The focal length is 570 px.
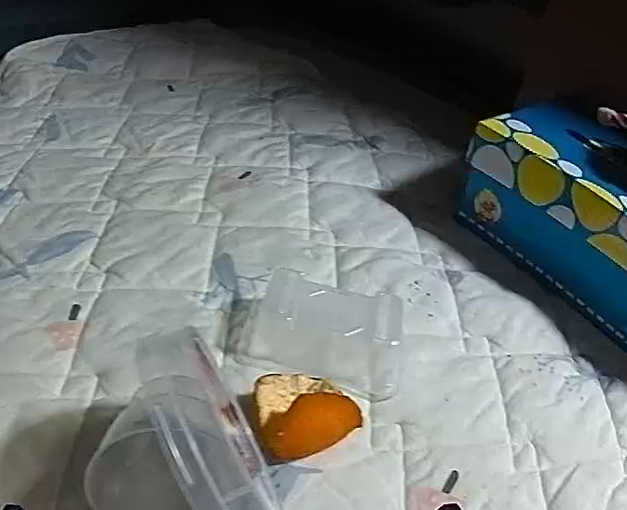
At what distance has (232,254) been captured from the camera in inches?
14.04

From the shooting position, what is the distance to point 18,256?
32.5 centimetres

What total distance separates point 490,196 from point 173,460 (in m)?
0.315

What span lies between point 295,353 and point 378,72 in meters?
0.482

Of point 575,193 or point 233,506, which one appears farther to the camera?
point 575,193

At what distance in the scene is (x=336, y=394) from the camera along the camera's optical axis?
26.0 centimetres

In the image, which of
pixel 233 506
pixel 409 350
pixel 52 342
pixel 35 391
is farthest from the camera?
pixel 409 350

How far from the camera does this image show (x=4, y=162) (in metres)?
0.410

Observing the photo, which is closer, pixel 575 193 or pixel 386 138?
pixel 575 193

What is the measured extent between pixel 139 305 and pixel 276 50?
1.463 ft

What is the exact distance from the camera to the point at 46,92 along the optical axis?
51.2 cm

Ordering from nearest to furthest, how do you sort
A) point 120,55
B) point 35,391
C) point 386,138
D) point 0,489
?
point 0,489
point 35,391
point 386,138
point 120,55

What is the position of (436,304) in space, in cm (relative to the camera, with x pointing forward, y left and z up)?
(35.3, -7.7, -2.9)

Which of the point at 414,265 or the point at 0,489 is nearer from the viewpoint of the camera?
the point at 0,489

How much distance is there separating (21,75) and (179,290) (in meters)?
0.358

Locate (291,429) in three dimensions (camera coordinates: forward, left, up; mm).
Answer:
(241, 9, -75)

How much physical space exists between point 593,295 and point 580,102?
19.7 cm

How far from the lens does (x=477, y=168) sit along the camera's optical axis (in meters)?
0.394

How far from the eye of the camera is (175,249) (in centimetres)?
35.4

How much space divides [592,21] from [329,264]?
0.321m

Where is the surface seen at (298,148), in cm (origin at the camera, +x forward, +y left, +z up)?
(48.0, 1.1, 9.0)

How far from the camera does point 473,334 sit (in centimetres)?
33.8

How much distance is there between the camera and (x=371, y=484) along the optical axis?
24.6 centimetres
